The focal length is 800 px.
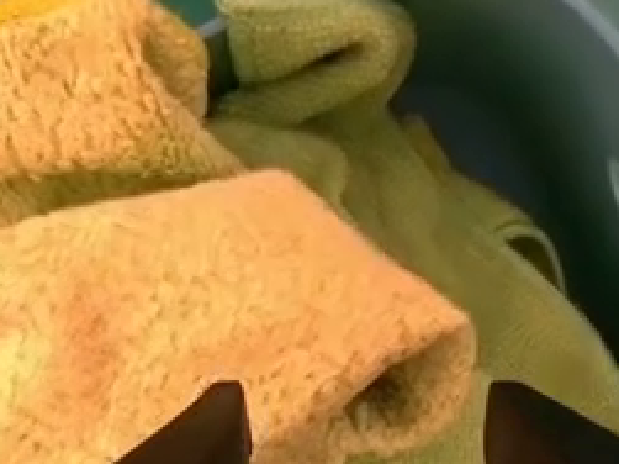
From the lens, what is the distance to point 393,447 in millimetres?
138

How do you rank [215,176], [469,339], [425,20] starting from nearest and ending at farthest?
1. [469,339]
2. [215,176]
3. [425,20]

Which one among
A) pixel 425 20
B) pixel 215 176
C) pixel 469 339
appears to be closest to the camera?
pixel 469 339

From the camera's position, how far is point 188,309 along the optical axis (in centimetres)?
13.6

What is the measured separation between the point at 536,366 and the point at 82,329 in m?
0.113

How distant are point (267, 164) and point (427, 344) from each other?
0.062 metres

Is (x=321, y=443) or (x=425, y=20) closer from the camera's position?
(x=321, y=443)

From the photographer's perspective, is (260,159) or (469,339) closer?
(469,339)

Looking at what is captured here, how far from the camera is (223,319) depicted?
0.135m

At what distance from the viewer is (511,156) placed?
252mm

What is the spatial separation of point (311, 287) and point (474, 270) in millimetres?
86

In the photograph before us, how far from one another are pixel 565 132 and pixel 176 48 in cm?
10.8

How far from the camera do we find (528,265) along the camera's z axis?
0.692 ft

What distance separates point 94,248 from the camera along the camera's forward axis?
140mm

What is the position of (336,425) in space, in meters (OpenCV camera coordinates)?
(0.005, 0.033, 0.136)

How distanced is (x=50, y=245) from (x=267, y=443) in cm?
5.1

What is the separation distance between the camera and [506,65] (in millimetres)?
211

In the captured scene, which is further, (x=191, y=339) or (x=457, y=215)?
(x=457, y=215)

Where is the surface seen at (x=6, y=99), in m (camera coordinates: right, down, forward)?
(-0.054, -0.023, 0.144)

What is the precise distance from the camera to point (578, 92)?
0.189 m

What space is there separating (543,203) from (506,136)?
23 millimetres

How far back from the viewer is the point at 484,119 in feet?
0.827

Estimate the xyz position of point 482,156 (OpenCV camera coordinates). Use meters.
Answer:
(0.054, -0.023, 0.256)
